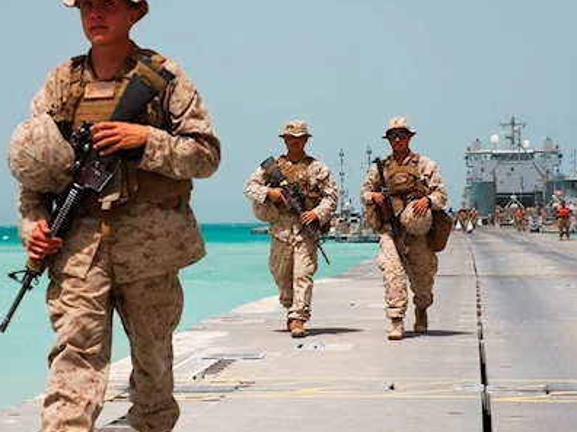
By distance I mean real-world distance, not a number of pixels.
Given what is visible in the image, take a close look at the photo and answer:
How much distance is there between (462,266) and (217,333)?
18.6 metres

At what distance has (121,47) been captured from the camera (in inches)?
213

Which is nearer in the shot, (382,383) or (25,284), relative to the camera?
(25,284)

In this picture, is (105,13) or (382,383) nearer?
(105,13)

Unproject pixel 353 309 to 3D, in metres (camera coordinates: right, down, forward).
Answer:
(0.84, 1.20, 17.27)

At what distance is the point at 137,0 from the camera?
524cm

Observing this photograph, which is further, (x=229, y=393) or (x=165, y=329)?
(x=229, y=393)

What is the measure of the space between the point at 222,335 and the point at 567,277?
13969 millimetres

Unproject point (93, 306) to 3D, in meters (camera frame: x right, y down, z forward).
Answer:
(-0.75, 0.35, 5.17)

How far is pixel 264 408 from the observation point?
8.05m

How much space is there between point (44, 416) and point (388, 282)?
744 cm

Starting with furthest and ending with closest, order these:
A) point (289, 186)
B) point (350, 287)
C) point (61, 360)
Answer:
point (350, 287)
point (289, 186)
point (61, 360)

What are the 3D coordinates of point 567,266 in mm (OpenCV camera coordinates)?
(6495, 1188, 31310)

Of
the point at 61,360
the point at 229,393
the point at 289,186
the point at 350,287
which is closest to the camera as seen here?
the point at 61,360

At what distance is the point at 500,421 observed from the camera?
7355 millimetres

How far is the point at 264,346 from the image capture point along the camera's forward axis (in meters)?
12.1

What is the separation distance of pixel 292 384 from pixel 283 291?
3976 mm

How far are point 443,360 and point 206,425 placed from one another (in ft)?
11.8

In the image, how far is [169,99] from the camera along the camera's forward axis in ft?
17.7

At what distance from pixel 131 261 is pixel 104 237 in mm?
143

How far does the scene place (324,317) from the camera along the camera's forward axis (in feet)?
52.1

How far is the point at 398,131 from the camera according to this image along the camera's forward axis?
12.1 metres

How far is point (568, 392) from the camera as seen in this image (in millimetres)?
8662
